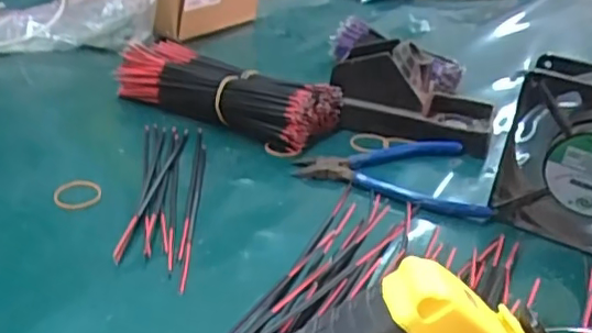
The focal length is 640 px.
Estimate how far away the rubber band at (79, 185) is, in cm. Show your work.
Edges: (52, 198), (102, 191)
True span ≈ 3.6 cm
Span in pixels = sqrt((102 - 52)^2 + (198 - 191)^2) = 50 px
Depth = focal length * true span / span in pixels = 640 * 3.6 / 50 = 46.1 cm
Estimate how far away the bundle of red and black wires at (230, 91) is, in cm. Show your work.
Edges: (117, 68), (336, 126)
True span ≈ 20.8 cm
Span in pixels = sqrt((336 - 117)^2 + (126 - 68)^2) = 227 px
Depth = focal length * true span / span in pixels = 640 * 20.8 / 227 = 58.6 cm
